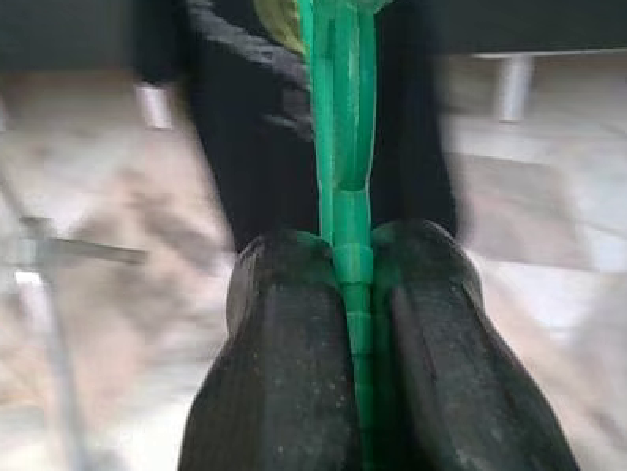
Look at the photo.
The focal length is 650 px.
Query: Looking at this photo, is the spot at (589, 222) or the spot at (351, 410) farther from where the picture was taken?
A) the spot at (589, 222) B) the spot at (351, 410)
Result: A)
Query: Which object has the greater depth, the spot at (180, 13) or the spot at (330, 357)?
A) the spot at (330, 357) B) the spot at (180, 13)
Result: B)
Query: the camera and the spot at (15, 351) less than 700 millimeters apart?
A) No B) Yes
Result: A)
